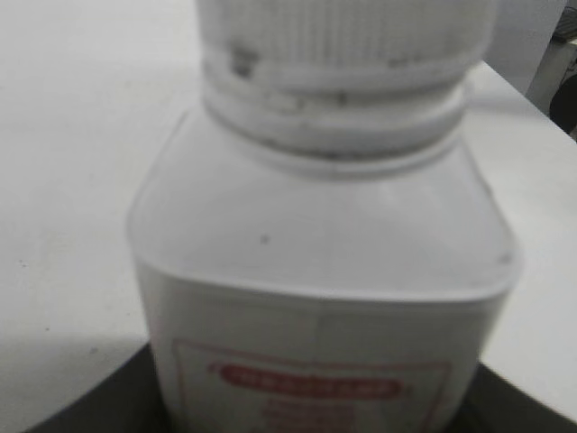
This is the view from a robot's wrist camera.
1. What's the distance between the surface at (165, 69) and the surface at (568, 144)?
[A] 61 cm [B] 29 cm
[B]
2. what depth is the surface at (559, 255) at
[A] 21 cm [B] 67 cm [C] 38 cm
[A]
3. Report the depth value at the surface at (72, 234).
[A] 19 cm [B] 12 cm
[A]
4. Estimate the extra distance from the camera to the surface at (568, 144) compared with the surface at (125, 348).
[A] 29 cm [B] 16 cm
[B]
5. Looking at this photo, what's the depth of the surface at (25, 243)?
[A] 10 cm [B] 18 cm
[B]
